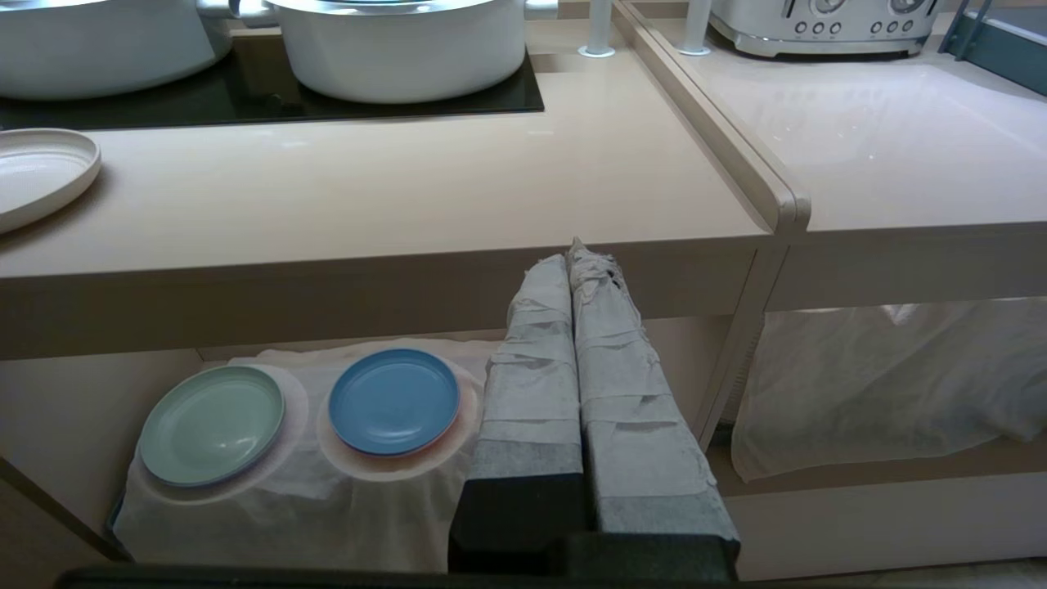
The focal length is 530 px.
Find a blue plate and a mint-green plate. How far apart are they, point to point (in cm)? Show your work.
Blue plate: at (394, 393), depth ~ 81.4 cm
Mint-green plate: at (213, 424), depth ~ 77.4 cm
Offset across the image ~ 26.3 cm
Depth offset = 81.4 - 77.4 = 4.0 cm
Distance = sqrt(offset across the image**2 + depth offset**2) = sqrt(26.3**2 + 4.0**2) = 26.6 cm
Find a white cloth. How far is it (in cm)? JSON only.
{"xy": [900, 381], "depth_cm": 76.4}
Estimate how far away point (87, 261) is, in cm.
41.3
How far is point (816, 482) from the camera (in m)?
0.79
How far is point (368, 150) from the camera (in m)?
0.55
